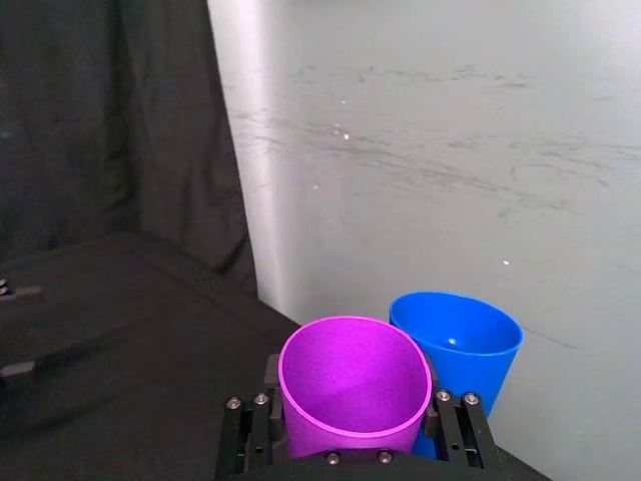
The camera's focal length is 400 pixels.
Comparing how far the spot at pixel 229,93 and the spot at pixel 356,26 are from the camera, the farther is the spot at pixel 229,93.
Comparing how far the spot at pixel 309,174 and the spot at pixel 622,37 are from the camera, the farther is the spot at pixel 309,174.
Comparing how far the spot at pixel 157,48 and the spot at pixel 306,282 are from the camera, the farther is the spot at pixel 306,282.
